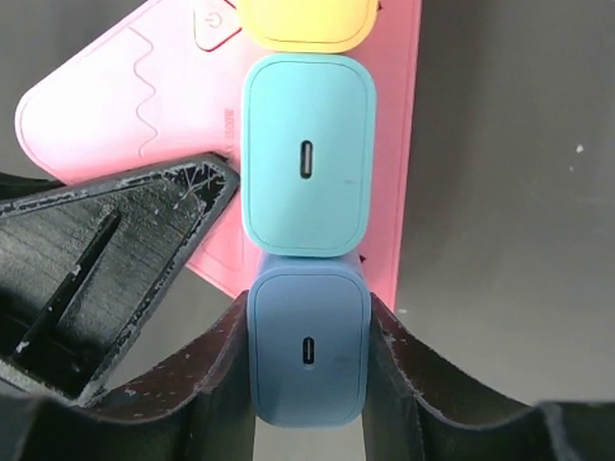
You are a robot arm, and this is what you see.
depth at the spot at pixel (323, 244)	105mm
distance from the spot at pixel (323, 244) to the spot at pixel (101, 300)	79mm
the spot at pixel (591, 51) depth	149mm
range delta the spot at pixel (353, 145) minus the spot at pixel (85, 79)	-43mm
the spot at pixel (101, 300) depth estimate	147mm
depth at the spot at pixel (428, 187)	187mm
